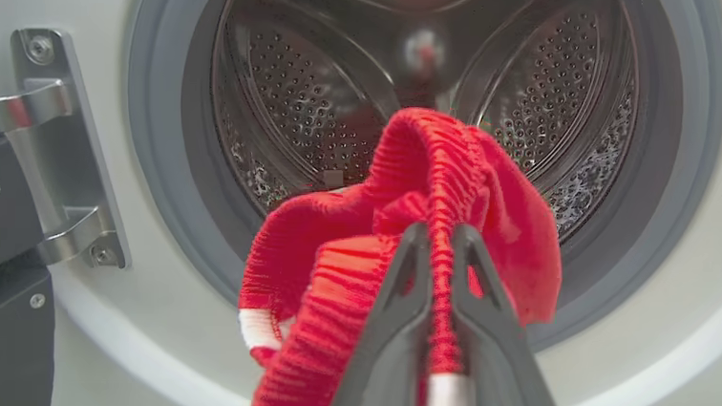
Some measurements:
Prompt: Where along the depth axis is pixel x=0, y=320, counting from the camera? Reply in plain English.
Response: Pixel x=0, y=320 has a depth from the camera of 24.3 cm.

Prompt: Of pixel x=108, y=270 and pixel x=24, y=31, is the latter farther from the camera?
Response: No

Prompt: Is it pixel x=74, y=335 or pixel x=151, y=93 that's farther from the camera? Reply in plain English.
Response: Of pixel x=74, y=335 and pixel x=151, y=93, the more remote from the camera is pixel x=74, y=335.

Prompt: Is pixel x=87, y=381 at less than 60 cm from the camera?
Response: Yes

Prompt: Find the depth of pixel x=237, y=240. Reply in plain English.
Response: Measured from the camera, pixel x=237, y=240 is 30.6 cm away.

